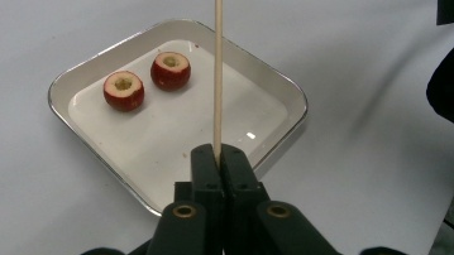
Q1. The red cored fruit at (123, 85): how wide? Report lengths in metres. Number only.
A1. 0.027

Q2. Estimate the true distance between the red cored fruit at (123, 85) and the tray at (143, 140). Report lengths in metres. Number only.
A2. 0.047

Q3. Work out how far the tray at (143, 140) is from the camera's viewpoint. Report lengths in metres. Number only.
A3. 0.196

